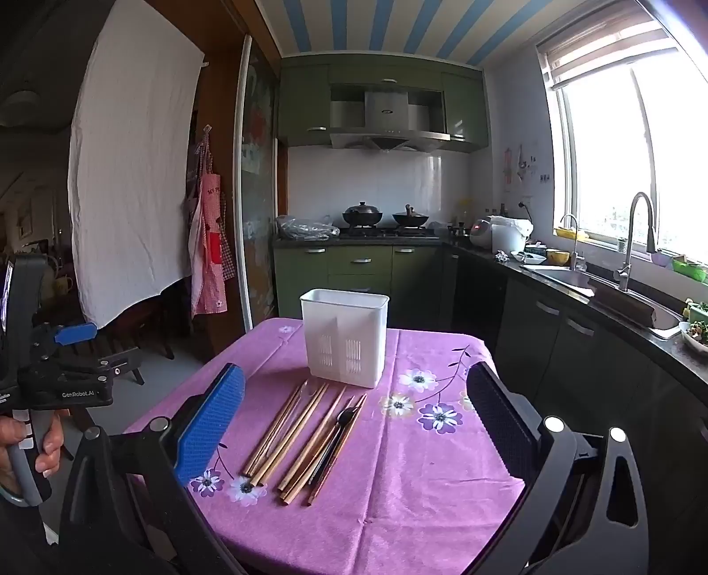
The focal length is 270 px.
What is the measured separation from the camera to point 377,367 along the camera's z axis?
44.7 centimetres

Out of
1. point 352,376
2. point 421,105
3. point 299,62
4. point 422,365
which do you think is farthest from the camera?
point 421,105

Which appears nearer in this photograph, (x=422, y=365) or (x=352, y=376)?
(x=352, y=376)

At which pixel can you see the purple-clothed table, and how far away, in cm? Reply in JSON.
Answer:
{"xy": [421, 464], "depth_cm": 29.6}

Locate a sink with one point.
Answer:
[575, 283]

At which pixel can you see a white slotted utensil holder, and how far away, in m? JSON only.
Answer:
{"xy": [345, 335], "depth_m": 0.442}

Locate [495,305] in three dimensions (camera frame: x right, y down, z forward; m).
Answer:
(0.710, 0.069, 1.214)

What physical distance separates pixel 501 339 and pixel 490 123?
1815 mm

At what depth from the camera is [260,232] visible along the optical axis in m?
1.744

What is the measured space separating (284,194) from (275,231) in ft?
1.543

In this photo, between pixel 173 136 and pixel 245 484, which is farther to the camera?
pixel 173 136

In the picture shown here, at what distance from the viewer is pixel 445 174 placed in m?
2.302

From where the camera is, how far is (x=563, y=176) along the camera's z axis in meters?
1.232

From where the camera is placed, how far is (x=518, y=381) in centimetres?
97.7

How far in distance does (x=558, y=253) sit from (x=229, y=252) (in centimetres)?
176.4

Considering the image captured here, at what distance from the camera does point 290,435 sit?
0.348 meters

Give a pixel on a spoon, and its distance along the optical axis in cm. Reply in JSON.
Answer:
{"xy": [345, 416], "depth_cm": 38.5}

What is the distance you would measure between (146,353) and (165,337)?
0.947 feet

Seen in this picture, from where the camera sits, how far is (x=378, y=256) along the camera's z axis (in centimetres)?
196.9

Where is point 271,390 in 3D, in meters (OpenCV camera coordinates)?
(-0.145, 0.177, 0.454)

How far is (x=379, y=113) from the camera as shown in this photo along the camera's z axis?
185.9 centimetres
